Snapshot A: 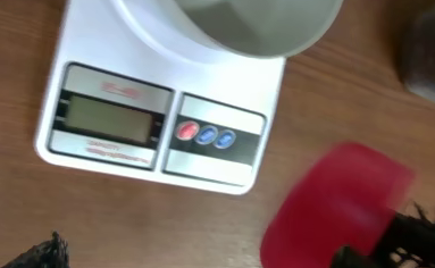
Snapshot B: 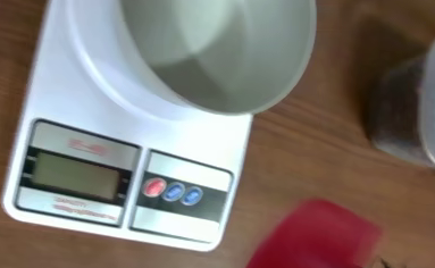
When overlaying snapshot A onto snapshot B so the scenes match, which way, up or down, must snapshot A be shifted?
Down.
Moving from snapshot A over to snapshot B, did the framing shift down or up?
Up.
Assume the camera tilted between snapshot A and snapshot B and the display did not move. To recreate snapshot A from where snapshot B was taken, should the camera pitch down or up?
Down.
